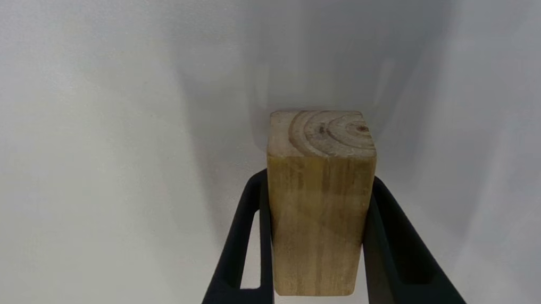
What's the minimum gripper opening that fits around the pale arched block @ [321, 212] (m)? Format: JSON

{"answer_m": 0.028}

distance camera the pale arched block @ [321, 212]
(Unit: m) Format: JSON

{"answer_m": 0.098}

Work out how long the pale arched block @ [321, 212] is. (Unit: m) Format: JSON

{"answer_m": 0.063}

